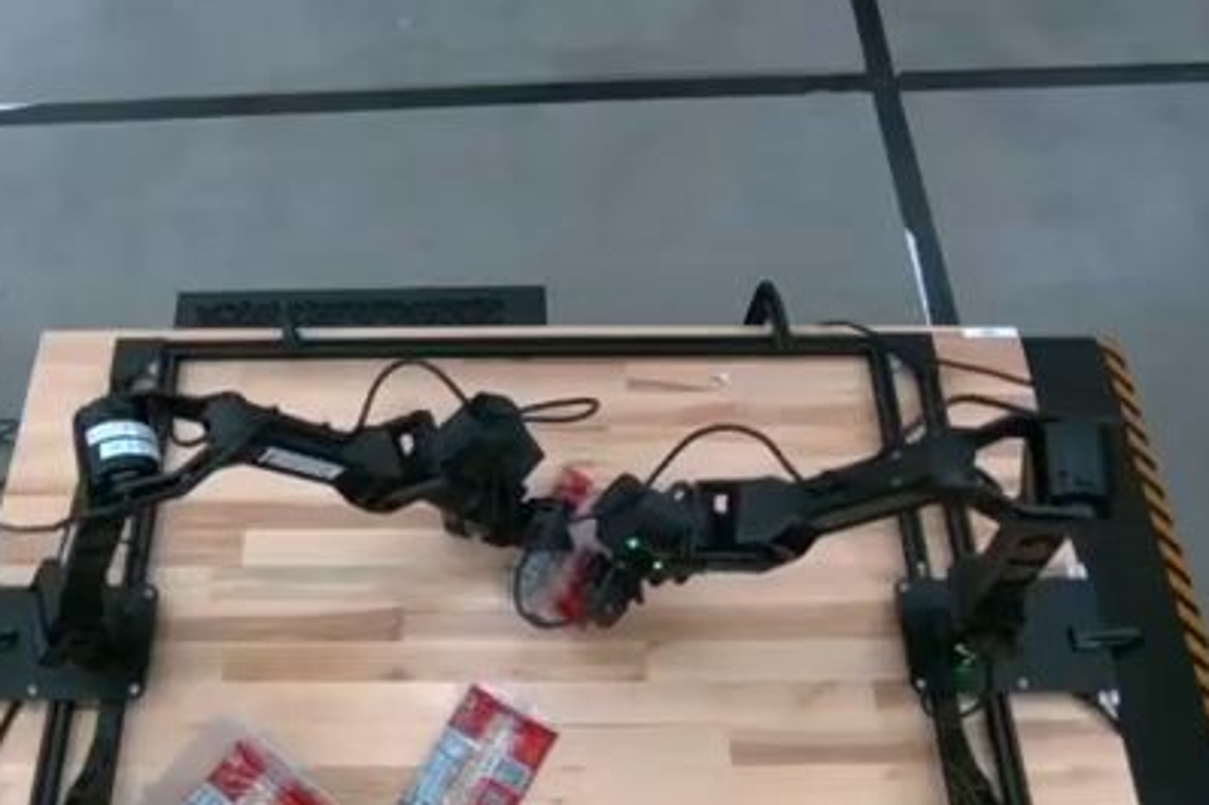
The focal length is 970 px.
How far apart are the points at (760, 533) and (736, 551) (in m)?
0.031
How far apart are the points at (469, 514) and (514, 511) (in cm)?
5.3
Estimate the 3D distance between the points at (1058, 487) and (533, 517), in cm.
46.5
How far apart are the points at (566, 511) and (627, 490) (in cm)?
9.5
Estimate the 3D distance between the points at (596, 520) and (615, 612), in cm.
9.4
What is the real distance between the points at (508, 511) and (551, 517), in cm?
6.4
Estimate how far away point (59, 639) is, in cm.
90.6
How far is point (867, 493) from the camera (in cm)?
74.6
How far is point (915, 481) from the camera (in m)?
0.711
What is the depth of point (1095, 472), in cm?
67.0
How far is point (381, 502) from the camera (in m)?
0.895
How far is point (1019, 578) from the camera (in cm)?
82.9
